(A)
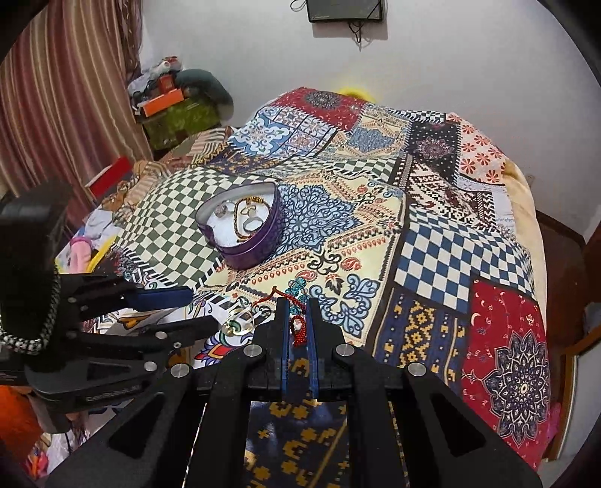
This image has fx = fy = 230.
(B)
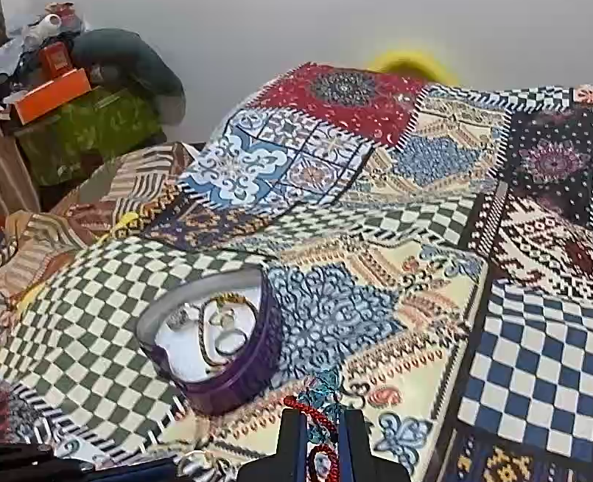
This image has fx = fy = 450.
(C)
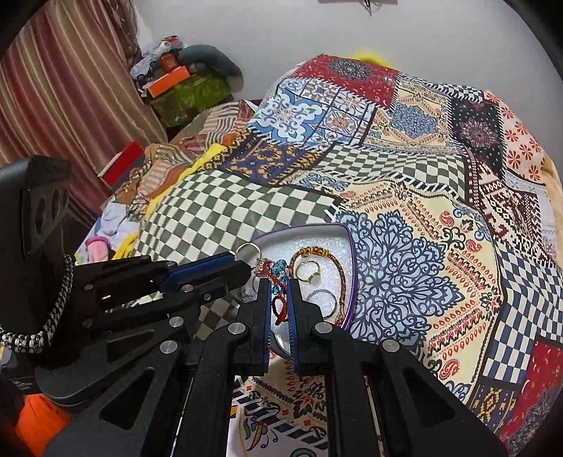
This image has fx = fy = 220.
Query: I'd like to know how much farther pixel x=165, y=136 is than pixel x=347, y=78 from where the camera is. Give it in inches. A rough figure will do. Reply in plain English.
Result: It's 44 inches farther away.
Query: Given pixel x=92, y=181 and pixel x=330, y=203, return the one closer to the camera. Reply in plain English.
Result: Pixel x=330, y=203 is closer.
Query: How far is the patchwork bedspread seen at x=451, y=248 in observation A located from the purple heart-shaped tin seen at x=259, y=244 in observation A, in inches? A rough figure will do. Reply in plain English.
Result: 8 inches or so.
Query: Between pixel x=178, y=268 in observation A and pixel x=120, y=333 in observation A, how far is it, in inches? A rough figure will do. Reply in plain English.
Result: Roughly 4 inches in a straight line.
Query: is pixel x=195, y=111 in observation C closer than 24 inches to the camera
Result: no
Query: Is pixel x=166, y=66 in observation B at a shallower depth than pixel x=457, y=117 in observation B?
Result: no
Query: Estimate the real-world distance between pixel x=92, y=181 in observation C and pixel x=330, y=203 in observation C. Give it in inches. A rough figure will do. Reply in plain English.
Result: approx 70 inches
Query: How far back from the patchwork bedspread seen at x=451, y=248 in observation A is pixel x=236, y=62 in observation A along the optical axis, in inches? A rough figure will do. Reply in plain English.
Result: It's 39 inches farther away.
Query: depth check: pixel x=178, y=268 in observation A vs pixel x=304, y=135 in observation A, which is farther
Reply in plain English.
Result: It's pixel x=304, y=135 in observation A.
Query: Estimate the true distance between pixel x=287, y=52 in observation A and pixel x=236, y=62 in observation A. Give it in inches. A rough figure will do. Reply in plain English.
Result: It comes to 16 inches.
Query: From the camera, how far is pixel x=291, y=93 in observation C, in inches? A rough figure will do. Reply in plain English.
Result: The camera is 15 inches from pixel x=291, y=93 in observation C.
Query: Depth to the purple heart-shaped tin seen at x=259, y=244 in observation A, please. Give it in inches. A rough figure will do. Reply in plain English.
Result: Around 9 inches.
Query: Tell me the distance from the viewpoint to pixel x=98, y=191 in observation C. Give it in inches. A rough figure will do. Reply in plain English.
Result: Estimated at 49 inches.
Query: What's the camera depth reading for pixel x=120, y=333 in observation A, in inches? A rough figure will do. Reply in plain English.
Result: Looks like 7 inches.
